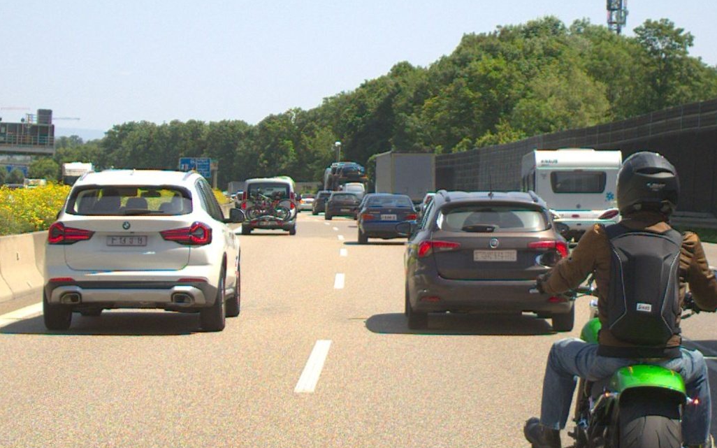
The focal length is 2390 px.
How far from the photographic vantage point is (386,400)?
17197mm

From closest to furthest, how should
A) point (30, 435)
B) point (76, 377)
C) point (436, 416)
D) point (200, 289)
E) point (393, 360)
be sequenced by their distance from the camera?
1. point (30, 435)
2. point (436, 416)
3. point (76, 377)
4. point (393, 360)
5. point (200, 289)

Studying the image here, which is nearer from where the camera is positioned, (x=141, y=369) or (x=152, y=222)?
(x=141, y=369)

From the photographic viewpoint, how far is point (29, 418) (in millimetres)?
15614

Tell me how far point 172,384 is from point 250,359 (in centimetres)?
258

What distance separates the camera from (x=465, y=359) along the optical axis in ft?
70.5

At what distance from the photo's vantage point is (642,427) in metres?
9.80

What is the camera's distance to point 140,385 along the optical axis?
18.3 m

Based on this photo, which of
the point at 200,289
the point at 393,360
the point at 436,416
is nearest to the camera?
the point at 436,416

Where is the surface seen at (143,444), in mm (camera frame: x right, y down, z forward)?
(-1265, 1291, 14057)

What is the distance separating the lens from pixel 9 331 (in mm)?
24780

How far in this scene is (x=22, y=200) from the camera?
38185 mm

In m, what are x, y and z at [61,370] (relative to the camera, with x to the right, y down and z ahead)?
(-2.46, 1.20, 19.72)

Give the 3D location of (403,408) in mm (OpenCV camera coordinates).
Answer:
(312, 1271, 16620)

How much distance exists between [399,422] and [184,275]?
8.13 meters

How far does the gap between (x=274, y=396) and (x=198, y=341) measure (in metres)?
6.07

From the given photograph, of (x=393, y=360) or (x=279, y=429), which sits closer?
(x=279, y=429)

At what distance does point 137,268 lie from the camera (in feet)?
76.7

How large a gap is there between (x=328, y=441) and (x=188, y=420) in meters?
1.64

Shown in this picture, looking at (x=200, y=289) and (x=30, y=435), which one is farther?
(x=200, y=289)

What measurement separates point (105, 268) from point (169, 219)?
31.3 inches

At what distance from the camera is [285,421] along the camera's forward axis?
51.4 feet

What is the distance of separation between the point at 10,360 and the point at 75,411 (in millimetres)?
4517
